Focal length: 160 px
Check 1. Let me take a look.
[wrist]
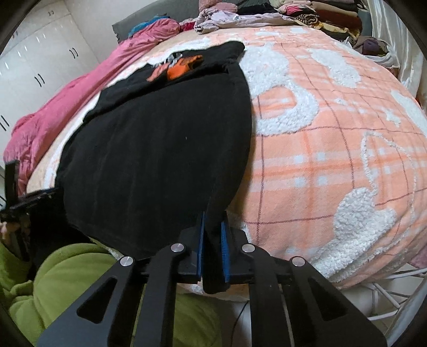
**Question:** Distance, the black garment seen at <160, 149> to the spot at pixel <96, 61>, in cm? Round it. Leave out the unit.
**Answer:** 330

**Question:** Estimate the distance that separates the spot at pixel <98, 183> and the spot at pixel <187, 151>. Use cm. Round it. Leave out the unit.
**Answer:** 13

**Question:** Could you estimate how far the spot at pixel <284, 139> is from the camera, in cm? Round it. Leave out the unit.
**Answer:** 13

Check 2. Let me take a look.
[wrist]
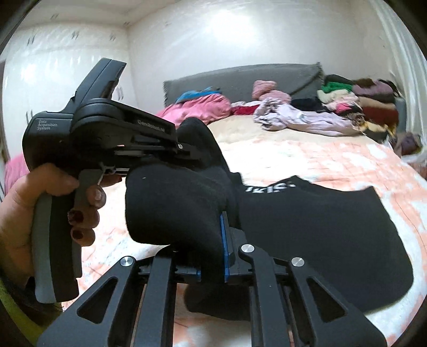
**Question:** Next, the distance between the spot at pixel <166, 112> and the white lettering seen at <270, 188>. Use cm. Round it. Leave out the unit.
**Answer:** 141

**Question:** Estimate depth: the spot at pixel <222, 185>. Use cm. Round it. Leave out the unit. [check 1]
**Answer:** 12

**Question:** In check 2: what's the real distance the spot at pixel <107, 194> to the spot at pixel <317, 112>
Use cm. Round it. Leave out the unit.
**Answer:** 177

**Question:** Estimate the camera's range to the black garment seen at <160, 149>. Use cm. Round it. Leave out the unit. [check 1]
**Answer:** 16

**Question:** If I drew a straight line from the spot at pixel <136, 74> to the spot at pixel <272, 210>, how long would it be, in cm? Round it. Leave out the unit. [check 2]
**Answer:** 313

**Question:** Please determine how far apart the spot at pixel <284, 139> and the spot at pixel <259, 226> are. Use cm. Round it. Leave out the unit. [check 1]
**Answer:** 8

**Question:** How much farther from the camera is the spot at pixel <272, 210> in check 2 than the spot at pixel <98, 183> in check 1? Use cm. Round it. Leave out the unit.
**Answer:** 6

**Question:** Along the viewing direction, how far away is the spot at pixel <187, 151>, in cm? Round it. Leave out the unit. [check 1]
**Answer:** 15

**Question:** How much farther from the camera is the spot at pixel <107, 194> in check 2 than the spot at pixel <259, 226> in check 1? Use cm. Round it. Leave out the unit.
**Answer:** 28

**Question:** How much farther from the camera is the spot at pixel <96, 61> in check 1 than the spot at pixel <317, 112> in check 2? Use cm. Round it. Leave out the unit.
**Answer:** 51

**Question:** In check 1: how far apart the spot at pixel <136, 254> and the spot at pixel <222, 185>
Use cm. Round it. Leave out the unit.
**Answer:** 12

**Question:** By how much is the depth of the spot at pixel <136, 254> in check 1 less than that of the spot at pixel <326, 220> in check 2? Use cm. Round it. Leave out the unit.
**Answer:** 5

